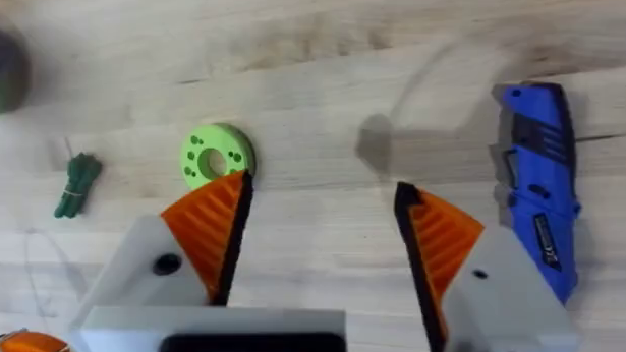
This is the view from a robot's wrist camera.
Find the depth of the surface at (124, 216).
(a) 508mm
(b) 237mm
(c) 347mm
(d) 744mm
a
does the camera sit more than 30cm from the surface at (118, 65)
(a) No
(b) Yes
b
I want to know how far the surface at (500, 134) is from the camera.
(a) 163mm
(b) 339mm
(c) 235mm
b
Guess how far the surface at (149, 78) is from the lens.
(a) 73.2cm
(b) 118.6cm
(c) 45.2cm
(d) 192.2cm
c
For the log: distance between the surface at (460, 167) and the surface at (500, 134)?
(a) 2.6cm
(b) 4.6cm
b
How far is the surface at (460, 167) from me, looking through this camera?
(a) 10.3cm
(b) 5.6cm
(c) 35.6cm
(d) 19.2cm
c
